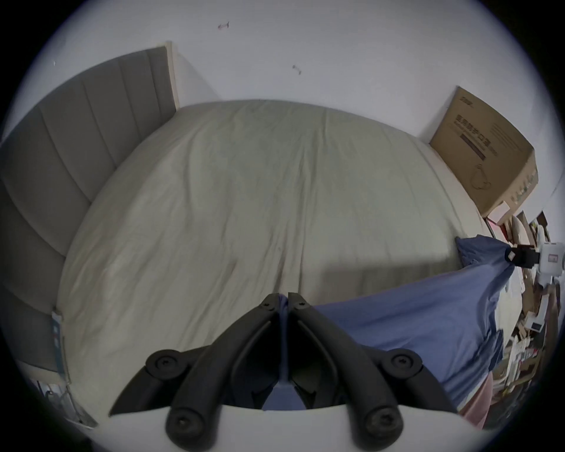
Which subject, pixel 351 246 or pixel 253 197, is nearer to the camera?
pixel 351 246

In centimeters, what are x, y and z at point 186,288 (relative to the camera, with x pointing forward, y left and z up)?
(19.0, 12.9, -8.2)

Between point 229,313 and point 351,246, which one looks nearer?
point 229,313

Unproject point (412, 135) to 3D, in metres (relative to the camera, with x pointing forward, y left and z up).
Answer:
(0.692, -0.758, 0.534)

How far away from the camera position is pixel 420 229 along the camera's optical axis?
28.8 centimetres

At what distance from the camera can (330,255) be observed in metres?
0.238

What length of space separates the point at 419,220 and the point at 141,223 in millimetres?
575

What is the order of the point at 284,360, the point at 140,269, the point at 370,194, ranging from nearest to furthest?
the point at 284,360
the point at 140,269
the point at 370,194

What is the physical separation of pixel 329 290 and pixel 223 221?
186mm

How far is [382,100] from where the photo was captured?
0.592 meters

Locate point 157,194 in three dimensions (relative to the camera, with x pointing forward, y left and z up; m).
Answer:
(0.272, 0.251, 0.066)

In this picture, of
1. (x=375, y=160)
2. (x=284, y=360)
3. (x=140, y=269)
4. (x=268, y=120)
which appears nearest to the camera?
(x=284, y=360)

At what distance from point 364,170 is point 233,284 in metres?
0.383

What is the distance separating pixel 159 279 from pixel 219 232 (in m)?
0.116

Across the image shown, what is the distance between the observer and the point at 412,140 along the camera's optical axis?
62.8 cm

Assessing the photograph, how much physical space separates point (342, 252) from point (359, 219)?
8.0 cm

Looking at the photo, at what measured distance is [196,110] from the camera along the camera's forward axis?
55.0 centimetres

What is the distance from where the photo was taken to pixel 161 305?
0.172 m

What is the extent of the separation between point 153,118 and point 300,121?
580 millimetres

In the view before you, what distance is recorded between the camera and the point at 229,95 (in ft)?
2.022

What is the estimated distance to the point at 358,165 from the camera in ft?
1.247

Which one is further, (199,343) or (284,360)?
(199,343)

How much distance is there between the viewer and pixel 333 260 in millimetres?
234
